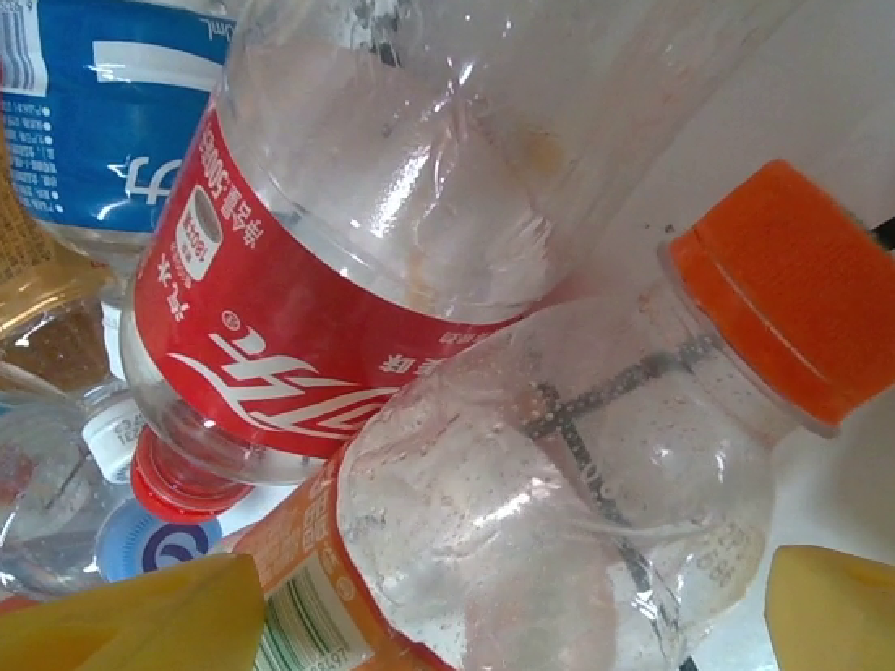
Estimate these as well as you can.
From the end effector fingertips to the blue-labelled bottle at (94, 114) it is 0.124 meters.
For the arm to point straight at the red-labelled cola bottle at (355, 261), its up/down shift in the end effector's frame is 0.044 meters up.
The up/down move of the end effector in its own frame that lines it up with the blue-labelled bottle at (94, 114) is 0.057 meters up.
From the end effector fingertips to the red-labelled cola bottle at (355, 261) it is 0.051 meters.
